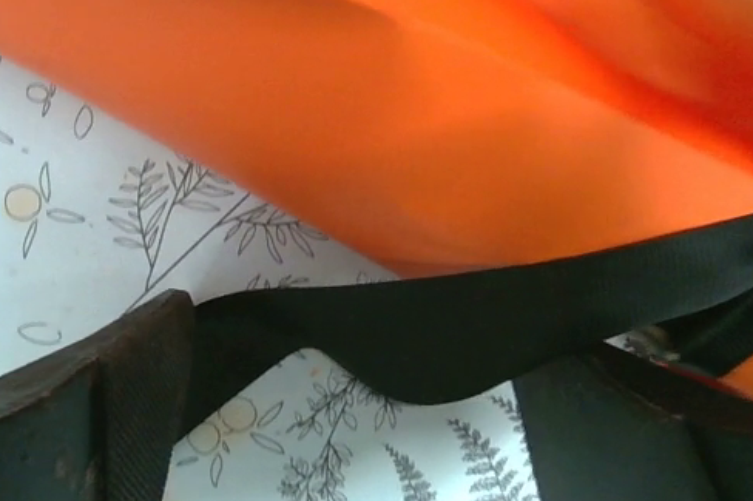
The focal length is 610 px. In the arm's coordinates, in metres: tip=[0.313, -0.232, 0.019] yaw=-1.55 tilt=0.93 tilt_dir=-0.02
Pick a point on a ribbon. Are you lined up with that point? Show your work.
Ribbon: pixel (471, 329)
Where the gripper would land if it went straight down: (346, 305)
Offset right in the image ≈ 0.025 m
Offset up in the image ≈ -0.004 m
Image right, in the arm's axes = (cos(yaw), sin(yaw)) = (cos(-1.55), sin(-1.55)) = (0.021, -1.000)
Image up, in the arm's axes = (-sin(yaw), cos(yaw)) = (1.000, 0.021)
Move = offset right × image right + offset up × image up = 0.025 × (0.021, -1.000) + (-0.004) × (1.000, 0.021) = (-0.003, -0.025) m
Goal = tip + move = (0.313, -0.232) + (-0.003, -0.025) = (0.310, -0.257) m
Length of the move = √((-0.003)² + (-0.025)²) = 0.025 m
Lined up (within 0.02 m)? 0.025 ≥ 0.02, so no
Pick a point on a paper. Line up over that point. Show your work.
Paper: pixel (394, 90)
Where the gripper would land if it went straight down: (346, 305)
Offset right in the image ≈ 0.008 m
Offset up in the image ≈ 0.043 m
Image right, in the arm's axes = (cos(yaw), sin(yaw)) = (cos(-1.55), sin(-1.55)) = (0.021, -1.000)
Image up, in the arm's axes = (-sin(yaw), cos(yaw)) = (1.000, 0.021)
Move = offset right × image right + offset up × image up = 0.008 × (0.021, -1.000) + 0.043 × (1.000, 0.021) = (0.043, -0.007) m
Goal = tip + move = (0.313, -0.232) + (0.043, -0.007) = (0.356, -0.239) m
Length of the move = √(0.043² + (-0.007)²) = 0.044 m
Lined up before the move (within 0.02 m)? 0.044 ≥ 0.02, so no
